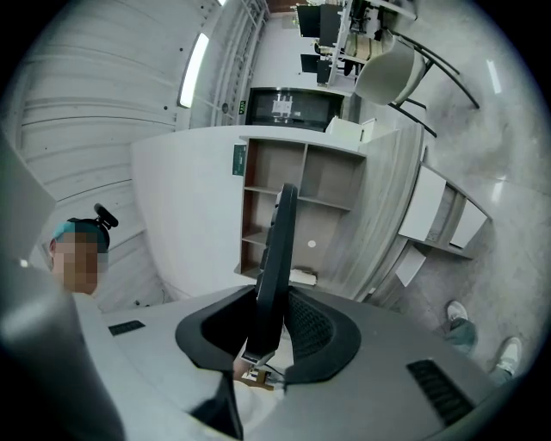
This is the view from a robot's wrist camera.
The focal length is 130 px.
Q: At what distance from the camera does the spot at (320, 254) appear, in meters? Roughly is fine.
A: About 0.78m
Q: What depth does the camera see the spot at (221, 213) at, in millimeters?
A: About 835mm
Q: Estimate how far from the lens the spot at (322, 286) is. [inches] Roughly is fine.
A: About 28in
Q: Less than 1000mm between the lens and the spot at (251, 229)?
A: Yes
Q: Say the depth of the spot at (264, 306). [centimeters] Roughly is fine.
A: About 9cm
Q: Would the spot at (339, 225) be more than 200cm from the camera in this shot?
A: No
